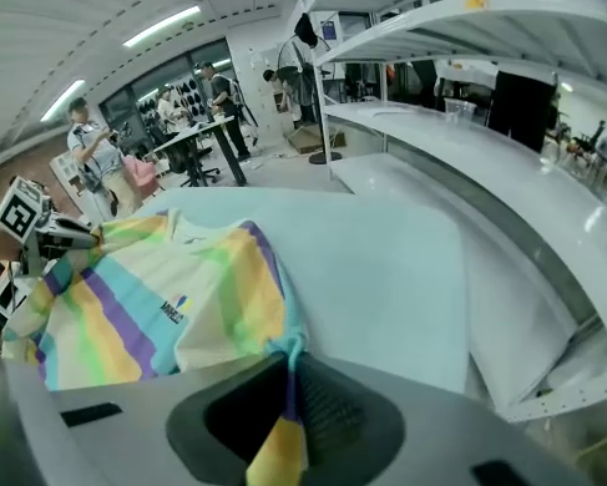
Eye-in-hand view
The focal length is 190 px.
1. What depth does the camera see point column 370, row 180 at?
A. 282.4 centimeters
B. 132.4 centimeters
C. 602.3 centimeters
B. 132.4 centimeters
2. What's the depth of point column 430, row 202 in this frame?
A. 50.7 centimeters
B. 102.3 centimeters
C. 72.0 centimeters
B. 102.3 centimeters
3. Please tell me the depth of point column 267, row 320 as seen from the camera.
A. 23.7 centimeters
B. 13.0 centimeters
B. 13.0 centimeters
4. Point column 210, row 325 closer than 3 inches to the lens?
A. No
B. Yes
A. No
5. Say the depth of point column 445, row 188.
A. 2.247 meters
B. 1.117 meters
B. 1.117 meters
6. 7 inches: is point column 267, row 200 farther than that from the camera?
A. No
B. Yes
B. Yes
